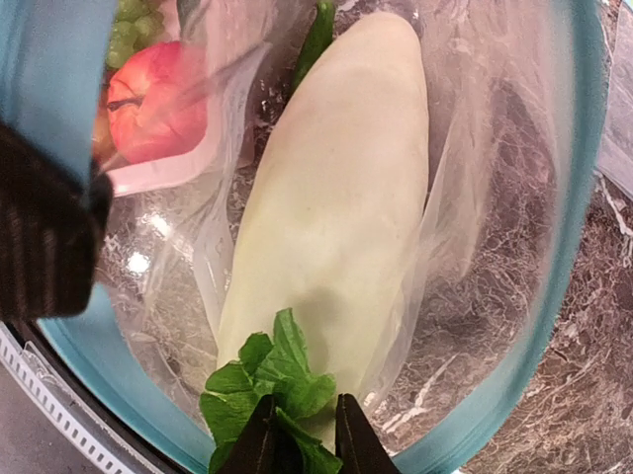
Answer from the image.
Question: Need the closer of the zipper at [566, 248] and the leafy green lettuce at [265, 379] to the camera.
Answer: The leafy green lettuce.

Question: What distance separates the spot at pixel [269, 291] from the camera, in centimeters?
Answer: About 10.9 centimeters.

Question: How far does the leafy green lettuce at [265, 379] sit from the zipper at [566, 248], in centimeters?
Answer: About 20.2 centimeters.

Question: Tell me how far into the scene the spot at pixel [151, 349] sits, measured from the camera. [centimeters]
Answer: About 21.0 centimeters.

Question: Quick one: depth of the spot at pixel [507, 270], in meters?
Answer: About 0.181 meters.

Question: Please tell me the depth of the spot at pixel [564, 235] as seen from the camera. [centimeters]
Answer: About 17.5 centimeters.

